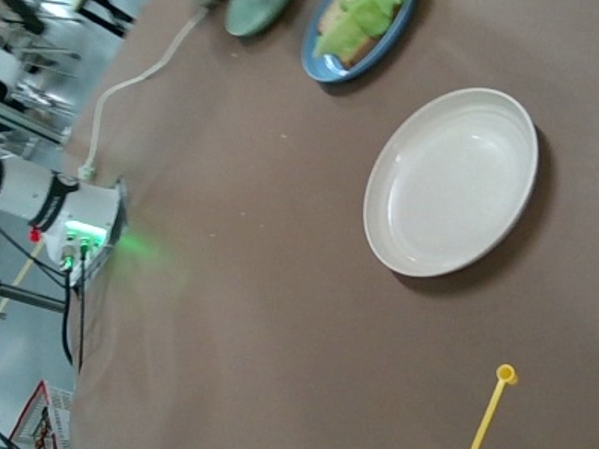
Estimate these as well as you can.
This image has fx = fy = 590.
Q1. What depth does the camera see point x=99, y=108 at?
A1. 1.662 meters

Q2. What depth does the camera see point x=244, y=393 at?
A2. 0.719 meters

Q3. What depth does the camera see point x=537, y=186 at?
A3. 0.518 meters

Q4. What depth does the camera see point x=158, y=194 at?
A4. 1.141 meters

